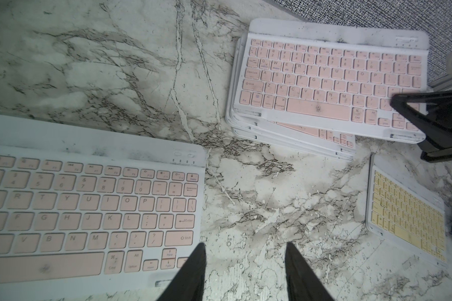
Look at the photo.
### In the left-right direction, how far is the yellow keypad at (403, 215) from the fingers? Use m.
0.322 m to the right

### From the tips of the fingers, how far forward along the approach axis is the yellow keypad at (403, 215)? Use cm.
19.0 cm

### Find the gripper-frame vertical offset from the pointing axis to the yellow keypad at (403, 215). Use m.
0.169 m down

